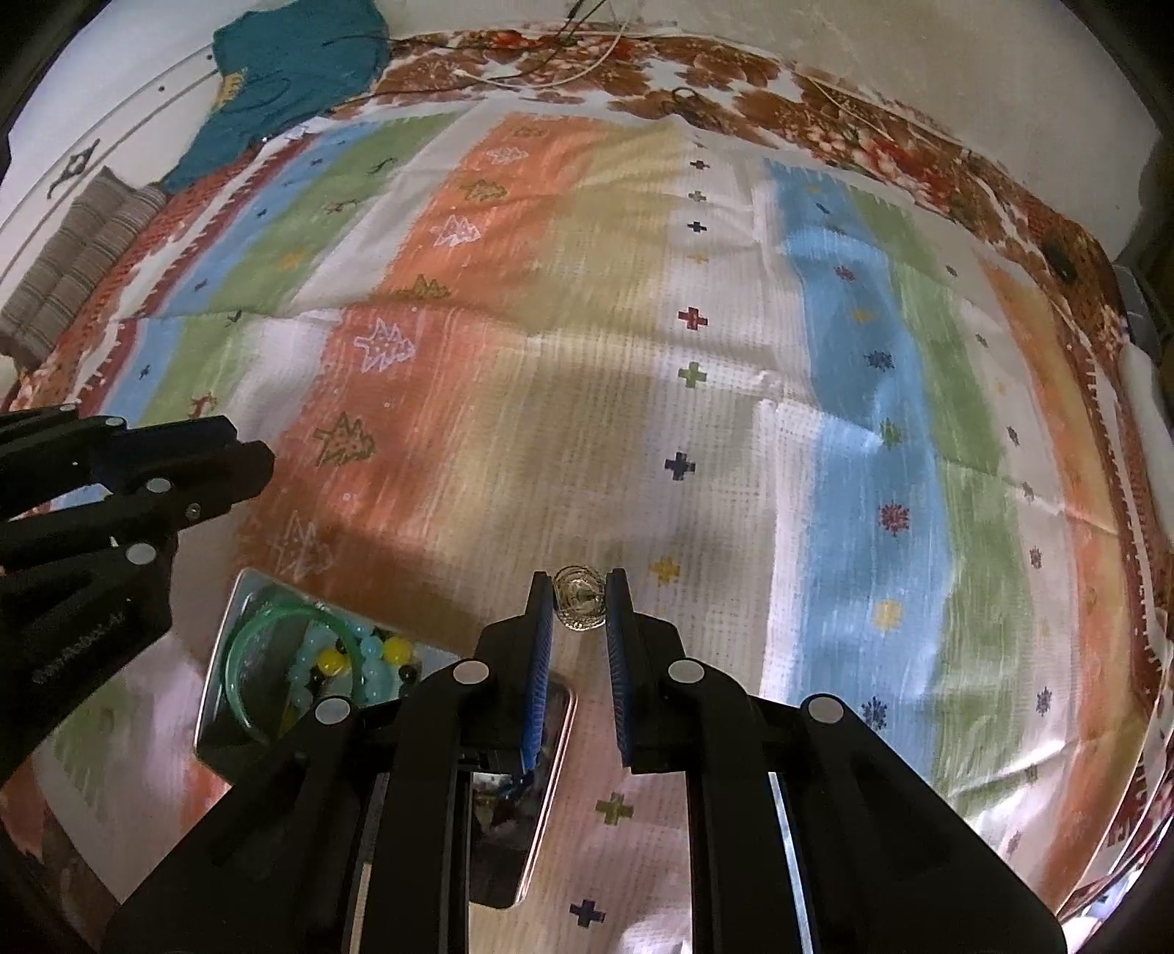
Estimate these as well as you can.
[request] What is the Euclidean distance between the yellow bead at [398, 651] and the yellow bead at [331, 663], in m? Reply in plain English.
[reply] Somewhere around 0.039 m.
